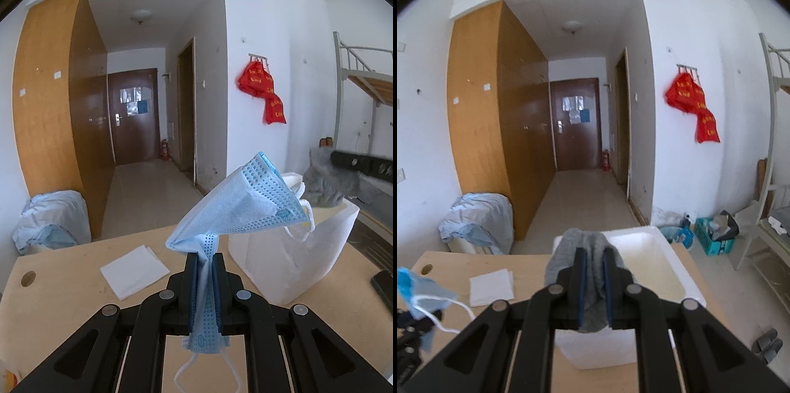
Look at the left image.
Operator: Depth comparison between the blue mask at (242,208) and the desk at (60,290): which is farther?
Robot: The farther one is the desk.
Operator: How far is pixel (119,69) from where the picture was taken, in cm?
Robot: Approximately 289.1 cm.
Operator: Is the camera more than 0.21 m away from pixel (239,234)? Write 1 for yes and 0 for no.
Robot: 1
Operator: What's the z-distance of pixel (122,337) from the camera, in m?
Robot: Somewhere near 0.057 m.
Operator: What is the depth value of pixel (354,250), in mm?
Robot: The camera is 340 mm from pixel (354,250).
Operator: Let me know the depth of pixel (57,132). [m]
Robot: I'd say 1.106 m.
